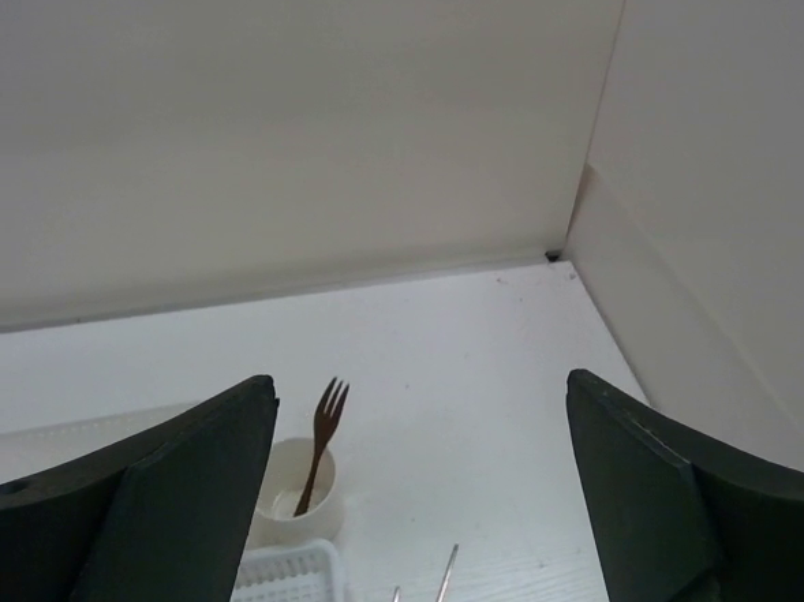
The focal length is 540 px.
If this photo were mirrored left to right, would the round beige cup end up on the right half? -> yes
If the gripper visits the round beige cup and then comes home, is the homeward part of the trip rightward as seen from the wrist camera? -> yes
